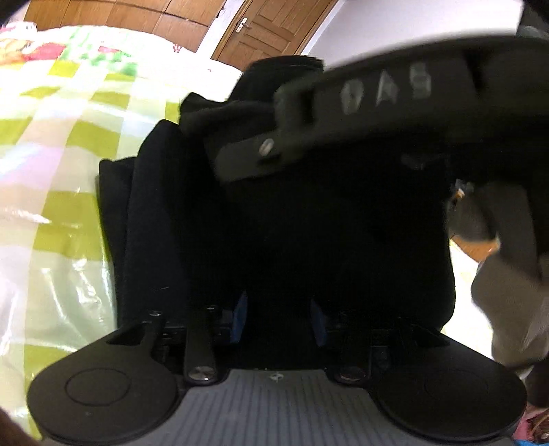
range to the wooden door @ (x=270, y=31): 203 cm
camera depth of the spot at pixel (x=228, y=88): 44 cm
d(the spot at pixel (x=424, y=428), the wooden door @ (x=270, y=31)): 299 cm
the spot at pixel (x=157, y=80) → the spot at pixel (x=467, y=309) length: 64 cm
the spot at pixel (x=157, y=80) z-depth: 34 cm
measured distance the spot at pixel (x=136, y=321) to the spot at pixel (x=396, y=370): 9 cm
